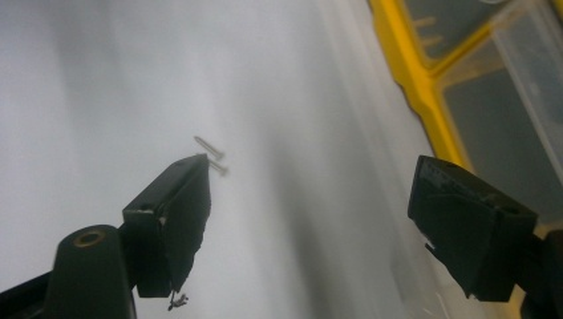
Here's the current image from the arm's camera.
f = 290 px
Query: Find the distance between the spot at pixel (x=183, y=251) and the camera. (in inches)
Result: ~3.0 in
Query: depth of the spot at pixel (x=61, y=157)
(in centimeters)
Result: ~19.6 cm
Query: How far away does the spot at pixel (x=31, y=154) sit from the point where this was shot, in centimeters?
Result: ~19.5 cm
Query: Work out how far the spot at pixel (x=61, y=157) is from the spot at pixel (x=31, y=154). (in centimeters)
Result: ~2.0 cm
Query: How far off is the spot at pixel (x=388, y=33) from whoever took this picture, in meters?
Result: ~0.207 m
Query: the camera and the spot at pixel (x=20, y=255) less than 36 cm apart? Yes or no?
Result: Yes
